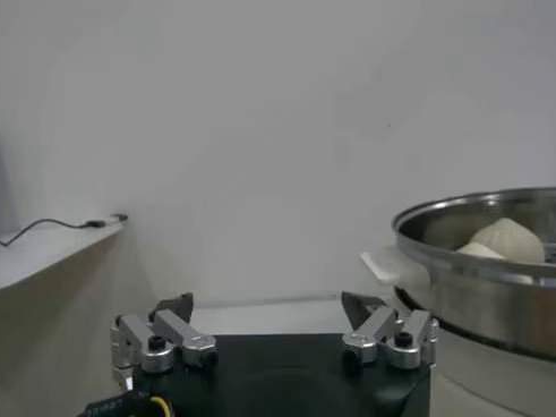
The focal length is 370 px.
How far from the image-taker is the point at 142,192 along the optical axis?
0.734 meters

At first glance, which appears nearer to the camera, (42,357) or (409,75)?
(409,75)

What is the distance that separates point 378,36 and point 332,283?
461 mm

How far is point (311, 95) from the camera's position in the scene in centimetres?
68.5

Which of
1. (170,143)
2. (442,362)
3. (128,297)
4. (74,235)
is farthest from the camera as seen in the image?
(128,297)

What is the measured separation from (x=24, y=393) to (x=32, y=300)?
0.247 meters

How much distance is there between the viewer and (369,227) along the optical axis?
72.4 cm

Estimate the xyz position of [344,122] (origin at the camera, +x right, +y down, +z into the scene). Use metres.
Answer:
(0.120, -0.155, 0.691)

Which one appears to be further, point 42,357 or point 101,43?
point 42,357

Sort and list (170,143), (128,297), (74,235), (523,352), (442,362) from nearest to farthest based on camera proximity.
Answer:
1. (523,352)
2. (442,362)
3. (74,235)
4. (170,143)
5. (128,297)

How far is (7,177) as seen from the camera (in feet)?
2.442

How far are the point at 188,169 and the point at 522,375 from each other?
23.49 inches

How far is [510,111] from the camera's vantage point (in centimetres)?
67.2

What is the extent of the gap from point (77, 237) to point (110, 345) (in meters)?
0.310

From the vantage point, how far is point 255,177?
0.718 m

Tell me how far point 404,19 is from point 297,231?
0.417 meters

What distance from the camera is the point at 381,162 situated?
0.700m

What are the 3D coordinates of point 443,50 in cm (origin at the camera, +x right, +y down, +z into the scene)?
(28.2, -27.0, 65.9)

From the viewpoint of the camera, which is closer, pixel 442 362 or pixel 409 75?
pixel 442 362

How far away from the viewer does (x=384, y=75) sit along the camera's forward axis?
2.204ft

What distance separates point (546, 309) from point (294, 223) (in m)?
0.490

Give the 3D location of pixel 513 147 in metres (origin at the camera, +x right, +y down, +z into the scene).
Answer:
(0.412, -0.106, 0.682)

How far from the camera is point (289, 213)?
727 mm
